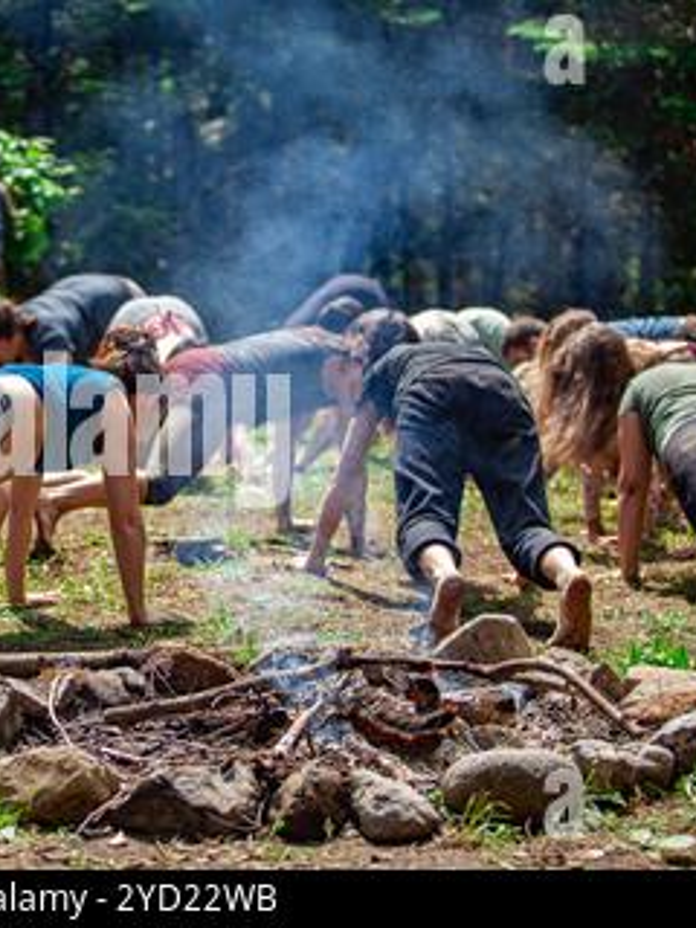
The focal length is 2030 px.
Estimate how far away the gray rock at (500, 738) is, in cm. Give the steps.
Edges: (474, 741), (522, 738)
Actual size ≈ 13.1 cm
Size in pixels = √((522 - 474)² + (741 - 738)²) = 48 px
Depth = focal length · actual size / size in pixels = 2030 · 13.1 / 48 = 554.0 cm
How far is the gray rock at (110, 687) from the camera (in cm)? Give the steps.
Edges: (74, 689), (147, 686)
Actual size ≈ 21.2 cm
Size in pixels = √((147 - 74)² + (689 - 686)²) = 73 px
Depth = focal length · actual size / size in pixels = 2030 · 21.2 / 73 = 589.5 cm
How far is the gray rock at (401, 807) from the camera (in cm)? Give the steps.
Edges: (353, 817), (442, 817)
Actual size ≈ 21.5 cm
Size in pixels = 442 - 353 = 89 px
Depth = focal length · actual size / size in pixels = 2030 · 21.5 / 89 = 490.4 cm
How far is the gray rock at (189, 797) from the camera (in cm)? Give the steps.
Edges: (98, 809), (261, 806)
Actual size ≈ 39.7 cm
Size in pixels = √((261 - 98)² + (809 - 806)²) = 163 px
Depth = focal length · actual size / size in pixels = 2030 · 39.7 / 163 = 494.4 cm
